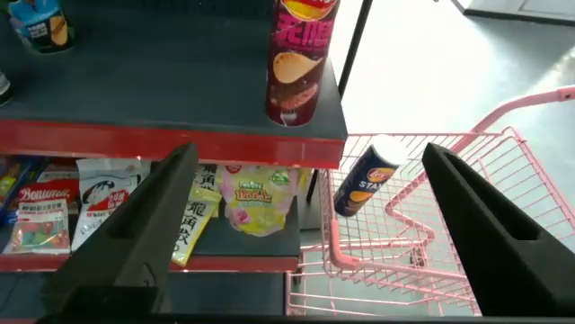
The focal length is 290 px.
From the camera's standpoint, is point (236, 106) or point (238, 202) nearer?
point (236, 106)

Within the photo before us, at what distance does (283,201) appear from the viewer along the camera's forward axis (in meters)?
0.62

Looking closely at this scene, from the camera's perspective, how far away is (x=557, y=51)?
8.876 feet

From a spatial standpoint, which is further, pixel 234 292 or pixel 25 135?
pixel 234 292

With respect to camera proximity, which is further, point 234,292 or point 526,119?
point 526,119

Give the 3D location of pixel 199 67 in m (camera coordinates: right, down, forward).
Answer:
(-0.124, -0.135, 0.420)

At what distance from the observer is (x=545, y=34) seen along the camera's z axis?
2865 millimetres

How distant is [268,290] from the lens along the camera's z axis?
1.00 meters

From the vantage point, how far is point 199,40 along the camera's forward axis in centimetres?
47.5

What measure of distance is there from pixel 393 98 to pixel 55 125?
203.7 cm

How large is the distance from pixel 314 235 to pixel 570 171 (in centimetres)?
174.3

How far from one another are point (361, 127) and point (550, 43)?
242.7 centimetres

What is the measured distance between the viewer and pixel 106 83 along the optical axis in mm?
377

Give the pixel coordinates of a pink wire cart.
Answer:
(422, 225)

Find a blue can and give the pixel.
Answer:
[367, 175]

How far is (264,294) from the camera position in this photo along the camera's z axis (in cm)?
98.8

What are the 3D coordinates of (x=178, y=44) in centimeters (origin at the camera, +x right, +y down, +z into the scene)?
(-16.7, -18.4, 45.7)

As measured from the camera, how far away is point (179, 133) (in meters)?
0.34

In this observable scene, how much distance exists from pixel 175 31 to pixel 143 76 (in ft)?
0.44
